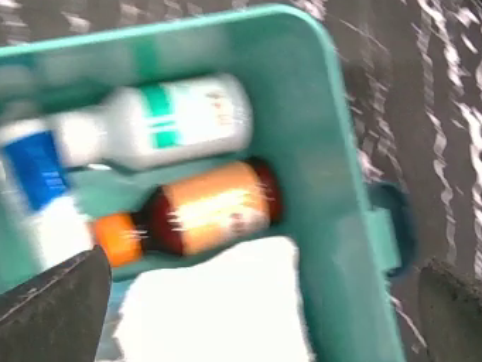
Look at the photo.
> so is the brown bottle at pixel column 190, row 215 left of the tool tip or what
Write 1 for yes and 0 for no.
1
> Estimate how far the white bottle at pixel column 146, row 126 sits to the left or right of the gripper tips. Give it in inches. Tell me briefly.
Just about 2.3 inches left.
> Along the approach direction, how far is the brown bottle at pixel column 190, row 215 past the fingertips? Give it in inches. Tell me briefly.
Still 3.8 inches.
